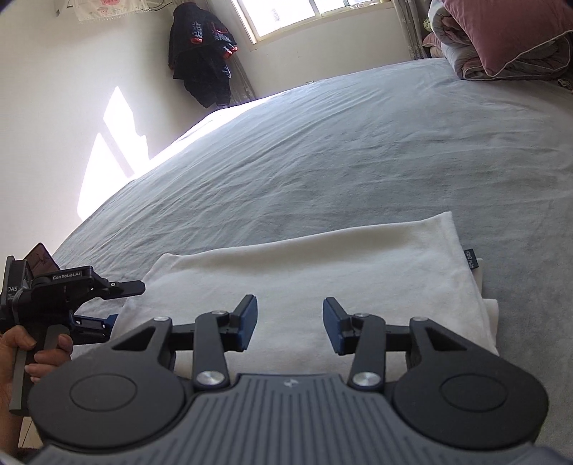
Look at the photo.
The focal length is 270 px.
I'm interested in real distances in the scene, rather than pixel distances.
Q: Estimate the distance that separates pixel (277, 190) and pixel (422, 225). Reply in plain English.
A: The distance of pixel (277, 190) from pixel (422, 225) is about 24.7 centimetres.
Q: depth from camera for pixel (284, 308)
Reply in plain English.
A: From the lens, pixel (284, 308) is about 19.5 centimetres away.
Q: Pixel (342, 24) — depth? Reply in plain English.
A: In camera coordinates, pixel (342, 24) has a depth of 171.0 centimetres.
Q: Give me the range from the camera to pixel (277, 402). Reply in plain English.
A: The z-distance from the camera to pixel (277, 402) is 4.9 centimetres.
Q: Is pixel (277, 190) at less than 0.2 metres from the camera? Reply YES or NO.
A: NO
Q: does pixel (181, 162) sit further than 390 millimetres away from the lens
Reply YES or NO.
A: YES
